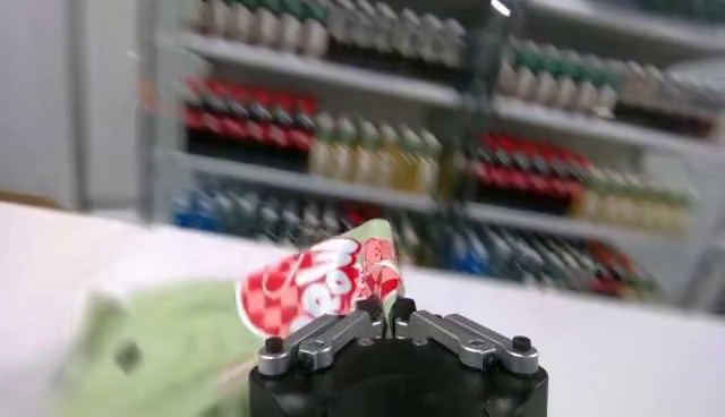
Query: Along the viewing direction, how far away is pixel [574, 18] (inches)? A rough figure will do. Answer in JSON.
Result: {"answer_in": 49}
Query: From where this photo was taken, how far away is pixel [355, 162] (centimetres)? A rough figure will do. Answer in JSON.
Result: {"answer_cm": 127}
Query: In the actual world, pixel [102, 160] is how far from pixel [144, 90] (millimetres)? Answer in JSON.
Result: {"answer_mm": 993}
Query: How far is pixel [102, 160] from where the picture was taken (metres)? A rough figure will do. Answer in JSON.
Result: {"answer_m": 1.81}
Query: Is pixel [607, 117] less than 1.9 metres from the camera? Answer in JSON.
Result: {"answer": true}
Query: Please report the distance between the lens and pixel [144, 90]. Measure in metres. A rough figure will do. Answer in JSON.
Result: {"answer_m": 1.07}
